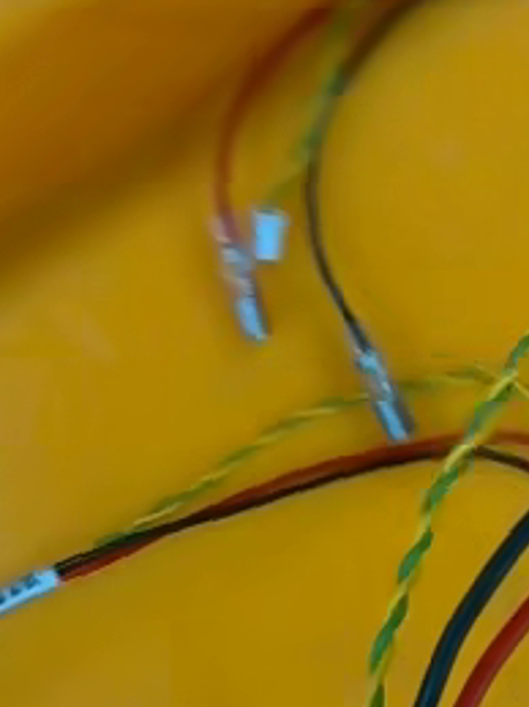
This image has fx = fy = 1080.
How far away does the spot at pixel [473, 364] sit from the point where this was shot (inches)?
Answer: around 7.7 in
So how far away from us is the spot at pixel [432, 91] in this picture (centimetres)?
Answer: around 19.2 cm
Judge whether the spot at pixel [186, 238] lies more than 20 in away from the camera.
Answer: nope
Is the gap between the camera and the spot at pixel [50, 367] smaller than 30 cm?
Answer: yep
